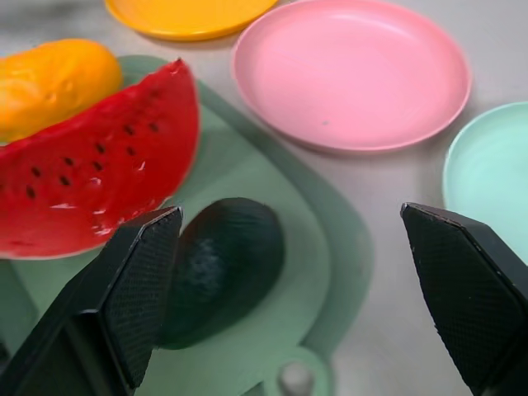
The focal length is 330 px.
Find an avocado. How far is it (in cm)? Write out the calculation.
Position in the image: (232, 251)
Edge pixels: (215, 333), (242, 198)
Size in pixels = √((242 − 215)² + (333 − 198)²) = 138 px
Physical size ≈ 7.0 cm
Depth = focal length × physical size / size in pixels = 330 × 7.0 / 138 = 16.7 cm
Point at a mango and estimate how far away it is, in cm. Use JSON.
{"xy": [52, 82], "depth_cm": 21.9}
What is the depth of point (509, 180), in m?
0.227
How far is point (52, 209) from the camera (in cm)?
17.3
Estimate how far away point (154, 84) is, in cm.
18.1
